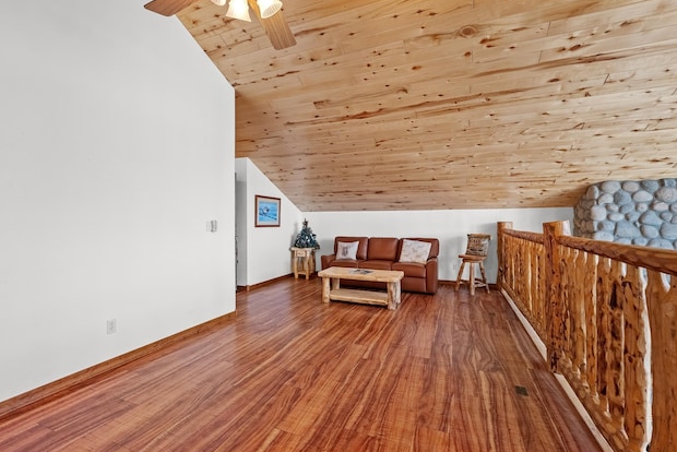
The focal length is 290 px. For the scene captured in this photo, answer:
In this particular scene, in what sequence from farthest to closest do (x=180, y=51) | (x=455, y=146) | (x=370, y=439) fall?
(x=455, y=146), (x=180, y=51), (x=370, y=439)

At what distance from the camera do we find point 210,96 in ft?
10.4

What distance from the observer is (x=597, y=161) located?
11.5 ft

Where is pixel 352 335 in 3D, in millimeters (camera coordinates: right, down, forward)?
(139, 1091, 2869)

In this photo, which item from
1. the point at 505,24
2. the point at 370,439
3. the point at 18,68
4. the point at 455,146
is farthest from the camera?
the point at 455,146

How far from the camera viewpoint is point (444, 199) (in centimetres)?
487

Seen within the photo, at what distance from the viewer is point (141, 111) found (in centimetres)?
253

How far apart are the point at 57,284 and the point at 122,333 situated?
24.2 inches

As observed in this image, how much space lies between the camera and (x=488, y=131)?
3.31 m

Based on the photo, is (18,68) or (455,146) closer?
(18,68)

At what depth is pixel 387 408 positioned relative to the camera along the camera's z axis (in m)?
1.74

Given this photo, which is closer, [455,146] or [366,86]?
[366,86]

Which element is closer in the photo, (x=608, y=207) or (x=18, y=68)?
(x=18, y=68)

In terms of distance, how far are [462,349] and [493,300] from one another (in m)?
1.89

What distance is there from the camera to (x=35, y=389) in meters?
1.88

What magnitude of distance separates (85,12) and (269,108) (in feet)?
5.81

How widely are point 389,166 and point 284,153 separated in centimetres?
159

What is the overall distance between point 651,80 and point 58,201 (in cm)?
481

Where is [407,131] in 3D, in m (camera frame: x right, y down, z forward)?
(0.85, -1.16, 3.55)

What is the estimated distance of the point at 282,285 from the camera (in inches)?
202

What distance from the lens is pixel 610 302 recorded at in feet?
4.37

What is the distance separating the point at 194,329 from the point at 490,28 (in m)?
3.84

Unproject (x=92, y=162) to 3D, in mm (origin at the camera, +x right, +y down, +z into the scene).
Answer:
(-1843, -478, 2195)
